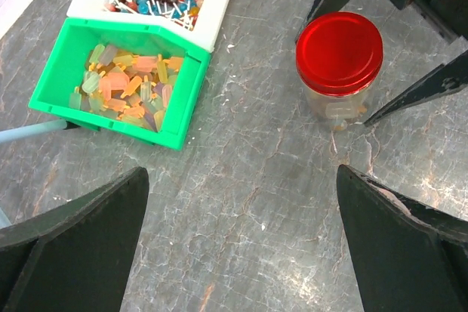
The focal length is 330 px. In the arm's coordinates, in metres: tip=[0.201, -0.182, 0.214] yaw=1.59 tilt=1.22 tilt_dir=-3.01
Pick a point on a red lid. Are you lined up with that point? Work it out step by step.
Red lid: at (339, 47)
Spot straight below the gripper: (303, 209)
Gap right in the image ≈ 0.050 m
Gap up in the image ≈ 0.104 m
Image right, in the arm's axes = (cos(yaw), sin(yaw)) = (cos(1.59), sin(1.59)) = (-0.019, 1.000)
Image up, in the arm's axes = (-sin(yaw), cos(yaw)) = (-1.000, -0.019)
Move = gap right × image right + gap up × image up = 0.050 × (-0.019, 1.000) + 0.104 × (-1.000, -0.019) = (-0.105, 0.048) m
New position = tip + move = (0.201, -0.182) + (-0.105, 0.048) = (0.096, -0.134) m
Distance to move = √((-0.105)² + 0.048²) = 0.115 m
Lined up (within 0.02 m)? 0.115 ≥ 0.02, so no
